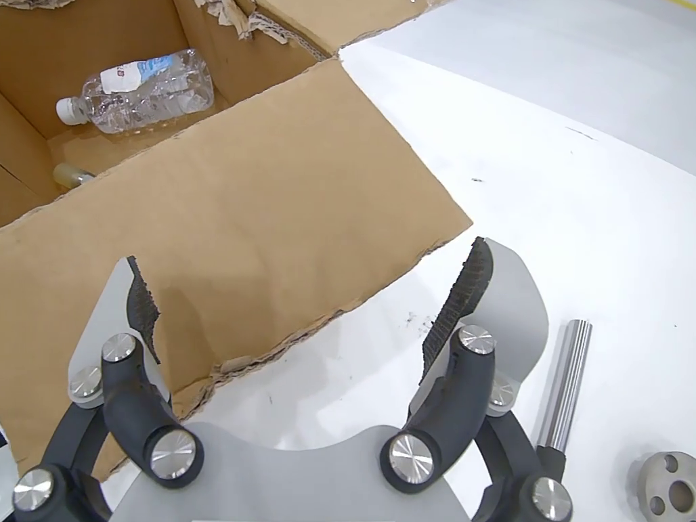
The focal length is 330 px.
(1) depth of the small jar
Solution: about 36.4 cm
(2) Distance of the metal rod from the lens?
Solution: about 23.5 cm
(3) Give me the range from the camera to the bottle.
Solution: about 35.3 cm
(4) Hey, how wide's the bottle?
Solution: about 7.3 cm
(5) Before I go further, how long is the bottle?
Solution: about 18.0 cm
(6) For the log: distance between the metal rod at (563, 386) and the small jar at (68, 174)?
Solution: about 51.1 cm
